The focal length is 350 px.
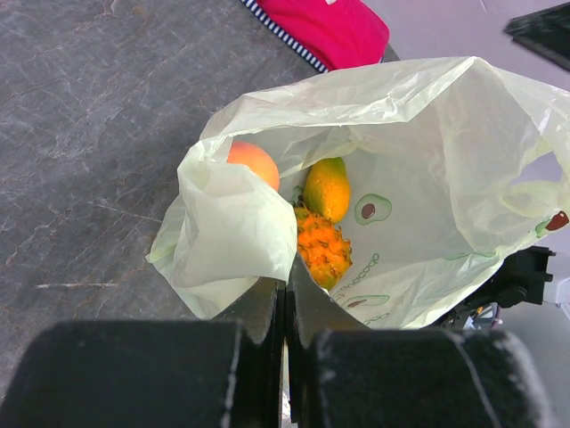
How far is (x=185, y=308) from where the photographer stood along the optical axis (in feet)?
1.26

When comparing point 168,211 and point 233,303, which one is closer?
point 233,303

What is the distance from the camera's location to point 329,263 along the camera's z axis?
1.242 ft

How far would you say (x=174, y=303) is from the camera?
380 mm

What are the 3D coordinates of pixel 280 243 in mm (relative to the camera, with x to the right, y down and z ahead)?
(-3, 11, 133)

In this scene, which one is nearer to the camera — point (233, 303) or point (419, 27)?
point (233, 303)

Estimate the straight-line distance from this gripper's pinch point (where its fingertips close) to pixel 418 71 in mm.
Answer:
166

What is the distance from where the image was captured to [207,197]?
149mm

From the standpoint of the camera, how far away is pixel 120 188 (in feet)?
1.26

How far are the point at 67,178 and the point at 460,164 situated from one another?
386mm

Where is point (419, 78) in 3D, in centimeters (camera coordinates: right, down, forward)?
(8.4, -8.9, 22.6)

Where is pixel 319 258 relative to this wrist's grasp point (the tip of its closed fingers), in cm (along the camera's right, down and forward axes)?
(3.3, 2.7, 22.5)

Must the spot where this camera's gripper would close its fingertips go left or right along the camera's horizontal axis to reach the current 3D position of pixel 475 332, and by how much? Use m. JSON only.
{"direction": "right", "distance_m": 0.020}

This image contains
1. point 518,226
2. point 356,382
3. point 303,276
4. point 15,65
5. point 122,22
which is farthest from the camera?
point 122,22

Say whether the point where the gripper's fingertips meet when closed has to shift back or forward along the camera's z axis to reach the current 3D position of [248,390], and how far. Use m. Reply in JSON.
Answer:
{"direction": "back", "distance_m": 0.101}

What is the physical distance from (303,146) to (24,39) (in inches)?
13.20

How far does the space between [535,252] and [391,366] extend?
60.4 centimetres

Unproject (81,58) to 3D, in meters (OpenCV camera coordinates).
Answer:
(-0.241, -0.181, 0.399)

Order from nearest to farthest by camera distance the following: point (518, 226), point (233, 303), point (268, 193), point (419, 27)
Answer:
point (233, 303), point (268, 193), point (518, 226), point (419, 27)

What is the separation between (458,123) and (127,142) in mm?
346

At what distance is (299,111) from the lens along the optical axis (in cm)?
20.0

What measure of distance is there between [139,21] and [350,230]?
1.285 ft

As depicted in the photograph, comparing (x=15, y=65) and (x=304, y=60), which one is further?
(x=304, y=60)

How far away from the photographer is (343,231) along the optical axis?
49.5 centimetres

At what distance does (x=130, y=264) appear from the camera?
368 millimetres

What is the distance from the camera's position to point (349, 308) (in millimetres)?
355

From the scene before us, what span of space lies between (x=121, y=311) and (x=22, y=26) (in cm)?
32.6
